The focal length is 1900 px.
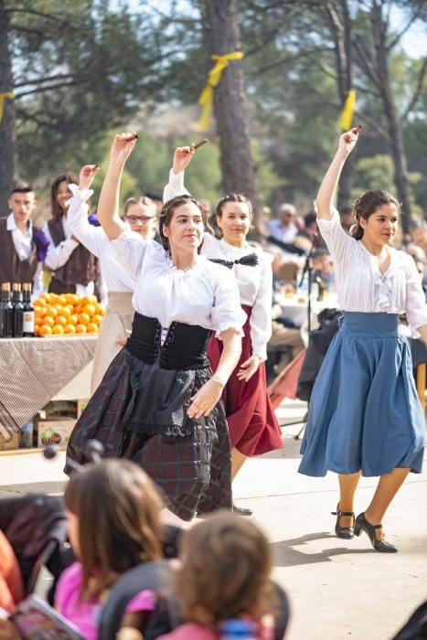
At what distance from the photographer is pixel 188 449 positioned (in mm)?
7827

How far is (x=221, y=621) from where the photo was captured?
13.0 feet

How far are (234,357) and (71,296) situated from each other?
5.91 metres

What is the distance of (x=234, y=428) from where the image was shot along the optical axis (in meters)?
9.92

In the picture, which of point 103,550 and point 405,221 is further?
point 405,221

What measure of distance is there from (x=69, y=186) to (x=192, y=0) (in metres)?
16.1

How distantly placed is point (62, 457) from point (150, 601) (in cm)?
856

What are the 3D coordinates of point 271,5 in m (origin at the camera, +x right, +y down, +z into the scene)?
(0.88, -4.80, 28.96)

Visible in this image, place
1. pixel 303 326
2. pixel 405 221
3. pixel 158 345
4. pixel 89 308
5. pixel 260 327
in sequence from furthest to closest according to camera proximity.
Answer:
pixel 405 221, pixel 303 326, pixel 89 308, pixel 260 327, pixel 158 345

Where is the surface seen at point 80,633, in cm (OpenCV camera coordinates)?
(-32, 74, 450)

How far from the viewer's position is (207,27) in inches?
1017

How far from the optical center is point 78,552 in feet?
14.8

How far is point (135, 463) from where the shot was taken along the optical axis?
7821mm

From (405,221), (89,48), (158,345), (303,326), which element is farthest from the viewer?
(405,221)

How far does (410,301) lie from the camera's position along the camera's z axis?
907 centimetres

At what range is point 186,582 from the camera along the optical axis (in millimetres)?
3898

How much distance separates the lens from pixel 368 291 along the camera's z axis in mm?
8887

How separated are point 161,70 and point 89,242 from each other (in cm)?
1609

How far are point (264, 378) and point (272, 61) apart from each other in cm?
2948

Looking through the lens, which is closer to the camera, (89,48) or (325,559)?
(325,559)

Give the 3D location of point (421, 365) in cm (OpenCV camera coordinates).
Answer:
(174, 38, 1582)

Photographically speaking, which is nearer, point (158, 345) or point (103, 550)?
point (103, 550)

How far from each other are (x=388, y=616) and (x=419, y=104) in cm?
7164
